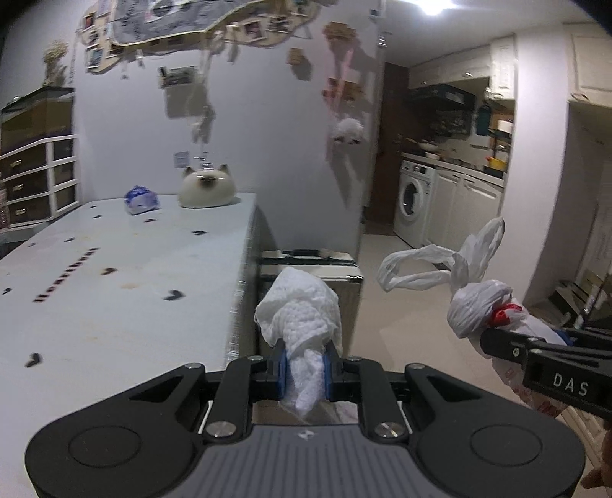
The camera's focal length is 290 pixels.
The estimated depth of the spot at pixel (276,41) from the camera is 0.708 meters.
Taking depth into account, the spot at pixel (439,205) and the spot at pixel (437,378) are 2.463 meters apart.
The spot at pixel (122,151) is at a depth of 0.815 meters.
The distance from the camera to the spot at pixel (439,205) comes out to 2.184 meters.
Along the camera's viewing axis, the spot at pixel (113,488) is 0.034 meters out.
